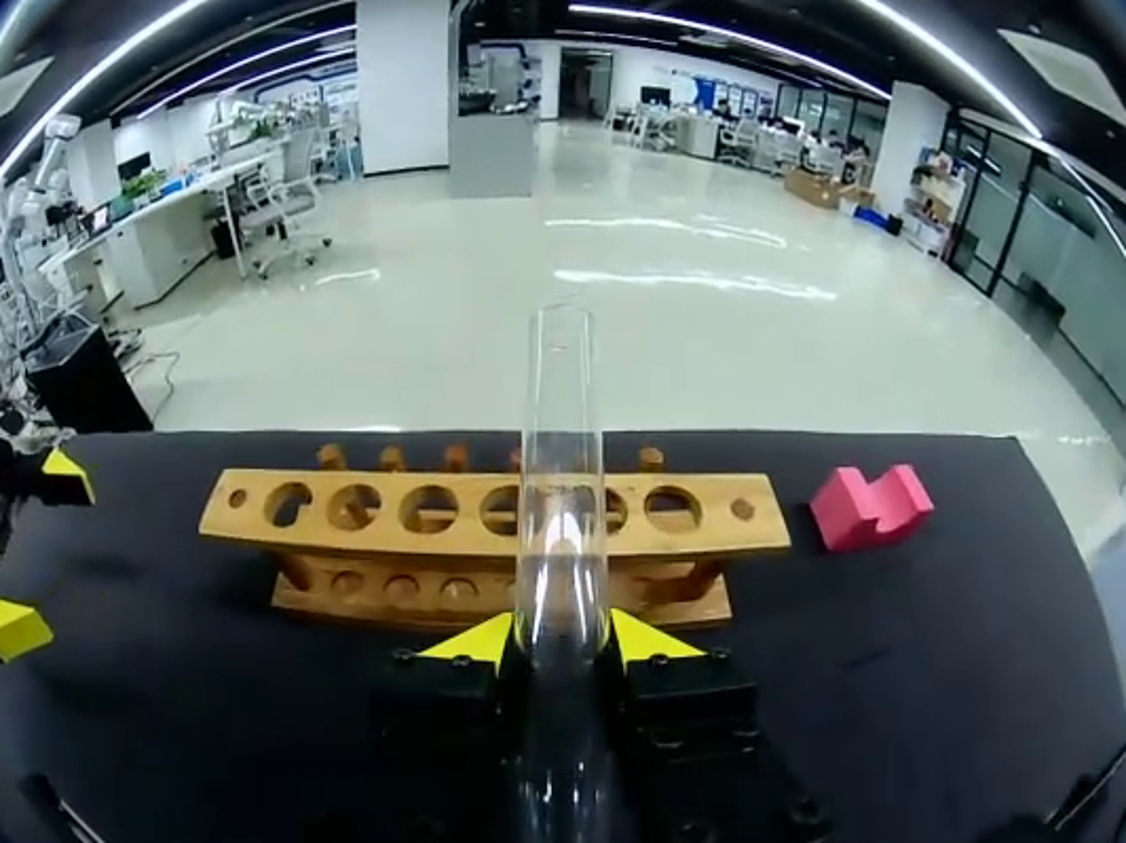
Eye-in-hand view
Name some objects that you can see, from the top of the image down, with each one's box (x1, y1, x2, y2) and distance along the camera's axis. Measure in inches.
- office chair: [642, 110, 676, 152]; 193.4 in
- white desk: [676, 114, 720, 161]; 191.4 in
- office chair: [720, 118, 758, 167]; 193.5 in
- office chair: [239, 127, 332, 279]; 80.6 in
- office chair: [771, 135, 803, 177]; 187.8 in
- office chair: [805, 146, 843, 177]; 181.7 in
- cardboard box: [784, 169, 843, 209]; 170.0 in
- wooden test tube rack: [201, 444, 790, 630]; 5.6 in
- pink plastic block: [811, 465, 934, 551]; 9.1 in

